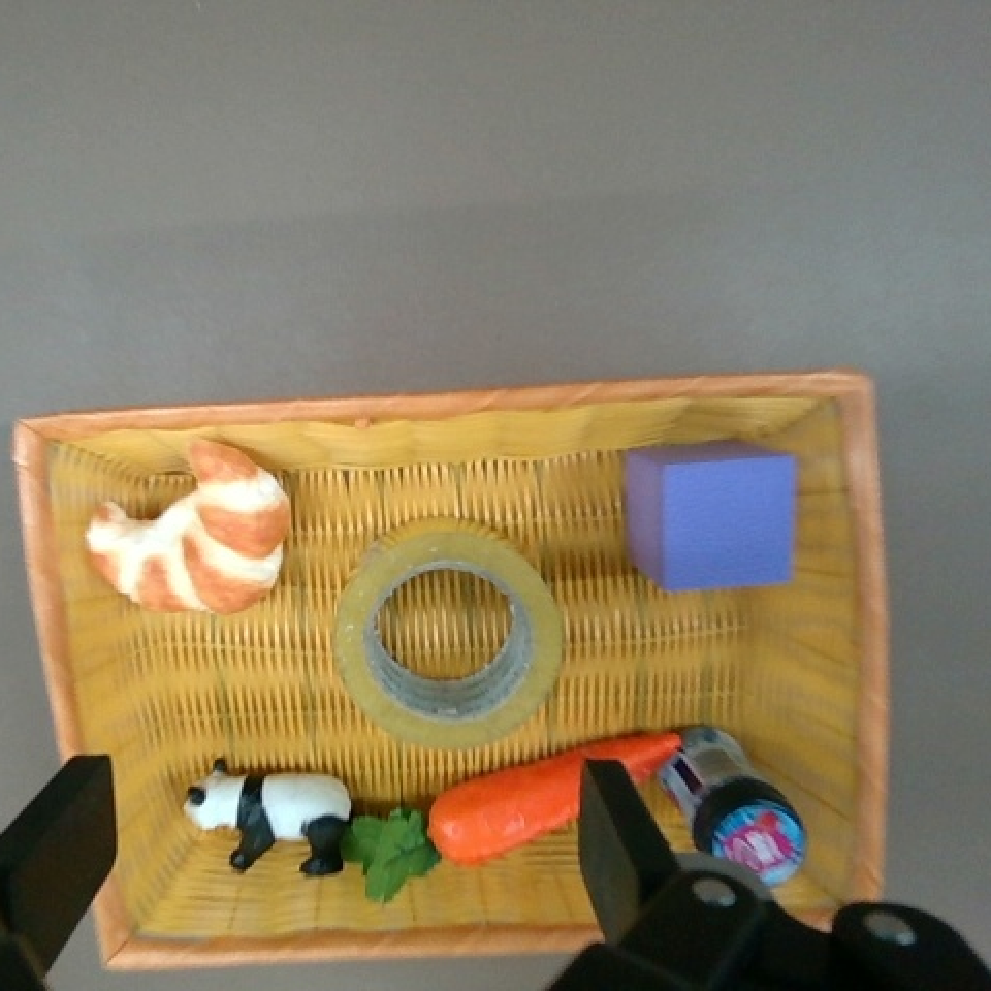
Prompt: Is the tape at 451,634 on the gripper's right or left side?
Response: right

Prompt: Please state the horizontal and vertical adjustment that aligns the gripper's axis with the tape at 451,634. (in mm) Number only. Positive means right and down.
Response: (40, 35)

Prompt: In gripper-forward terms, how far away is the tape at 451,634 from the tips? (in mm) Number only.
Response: 279

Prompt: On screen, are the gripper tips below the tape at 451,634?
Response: yes

